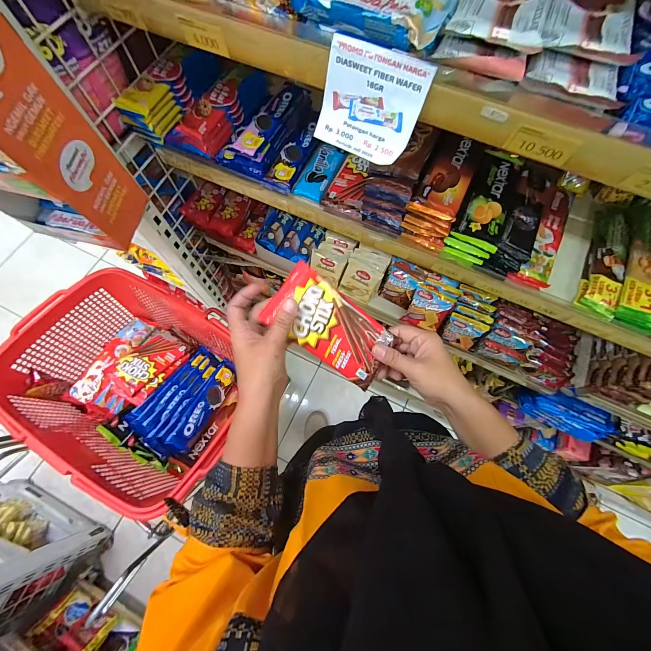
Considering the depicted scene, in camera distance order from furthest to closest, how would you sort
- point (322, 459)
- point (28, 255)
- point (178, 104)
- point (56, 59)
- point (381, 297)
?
point (28, 255) → point (381, 297) → point (178, 104) → point (56, 59) → point (322, 459)

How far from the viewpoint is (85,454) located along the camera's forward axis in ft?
1.535

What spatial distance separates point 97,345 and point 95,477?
0.308 meters

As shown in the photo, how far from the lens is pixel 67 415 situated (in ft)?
1.842

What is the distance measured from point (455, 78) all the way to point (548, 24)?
2.95 inches

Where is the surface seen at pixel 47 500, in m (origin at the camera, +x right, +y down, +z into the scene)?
(-1.039, 0.654, 1.107)

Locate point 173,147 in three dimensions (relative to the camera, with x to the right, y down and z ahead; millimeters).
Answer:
(-262, -307, 512)

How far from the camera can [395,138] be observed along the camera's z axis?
0.292m

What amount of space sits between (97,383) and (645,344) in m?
0.931

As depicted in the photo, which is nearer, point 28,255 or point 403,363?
point 403,363

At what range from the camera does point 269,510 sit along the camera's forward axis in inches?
11.62

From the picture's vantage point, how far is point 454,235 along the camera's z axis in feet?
1.374

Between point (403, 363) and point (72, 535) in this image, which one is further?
point (72, 535)

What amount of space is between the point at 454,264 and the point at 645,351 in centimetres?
30.9

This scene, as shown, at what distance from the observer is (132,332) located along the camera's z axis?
2.144 ft

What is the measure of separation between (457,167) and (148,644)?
0.597 metres

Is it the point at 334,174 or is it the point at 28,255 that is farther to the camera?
the point at 28,255

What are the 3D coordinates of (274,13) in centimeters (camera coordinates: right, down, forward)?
(-4.8, -29.5, 28.1)

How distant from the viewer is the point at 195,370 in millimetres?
605

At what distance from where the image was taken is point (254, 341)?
0.287 meters

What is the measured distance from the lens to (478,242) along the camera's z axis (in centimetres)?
41.5

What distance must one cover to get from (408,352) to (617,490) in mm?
1310

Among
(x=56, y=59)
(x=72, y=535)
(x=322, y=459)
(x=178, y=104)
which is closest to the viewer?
(x=322, y=459)
